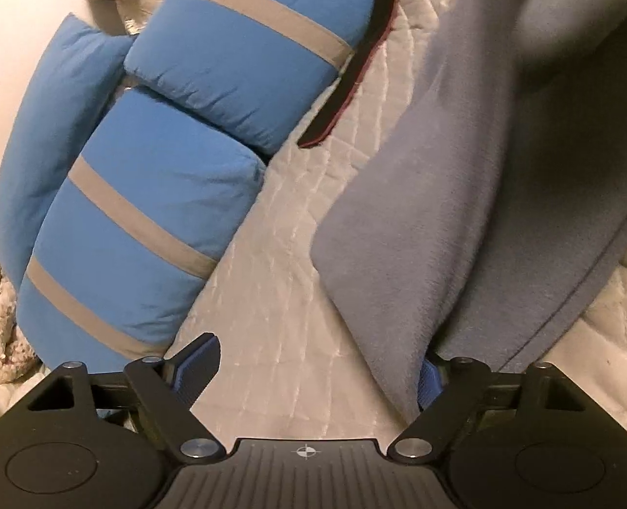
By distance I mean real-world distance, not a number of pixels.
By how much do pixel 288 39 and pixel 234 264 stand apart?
13.03 inches

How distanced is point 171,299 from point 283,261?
28.1 centimetres

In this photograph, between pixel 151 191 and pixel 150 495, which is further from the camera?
pixel 151 191

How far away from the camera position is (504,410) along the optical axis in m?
0.082

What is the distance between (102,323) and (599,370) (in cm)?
63.4

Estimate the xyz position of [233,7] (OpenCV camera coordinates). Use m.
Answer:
(-0.114, -0.363, 0.430)

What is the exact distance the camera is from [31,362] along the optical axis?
0.563 meters

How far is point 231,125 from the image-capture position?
50.5cm

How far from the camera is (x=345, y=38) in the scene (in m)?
0.454

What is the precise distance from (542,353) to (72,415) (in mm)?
148

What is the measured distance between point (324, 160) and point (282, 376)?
9.36 inches

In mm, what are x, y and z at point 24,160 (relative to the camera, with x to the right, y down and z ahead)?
(-578, -190, 535)

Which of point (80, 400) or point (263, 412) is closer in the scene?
point (80, 400)

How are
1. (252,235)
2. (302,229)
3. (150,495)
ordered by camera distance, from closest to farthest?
(150,495)
(302,229)
(252,235)

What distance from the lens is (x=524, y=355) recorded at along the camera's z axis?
115mm

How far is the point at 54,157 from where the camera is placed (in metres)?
0.539

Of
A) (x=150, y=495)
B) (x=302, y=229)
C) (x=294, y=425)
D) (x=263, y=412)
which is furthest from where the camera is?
(x=302, y=229)

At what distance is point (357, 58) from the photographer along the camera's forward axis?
419 millimetres

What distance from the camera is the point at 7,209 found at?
560 mm

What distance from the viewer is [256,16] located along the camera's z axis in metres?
0.436

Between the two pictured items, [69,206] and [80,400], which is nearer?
[80,400]

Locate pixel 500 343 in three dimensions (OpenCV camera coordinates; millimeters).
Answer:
(72, 34, 123)

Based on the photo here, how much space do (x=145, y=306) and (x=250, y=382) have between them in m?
0.311
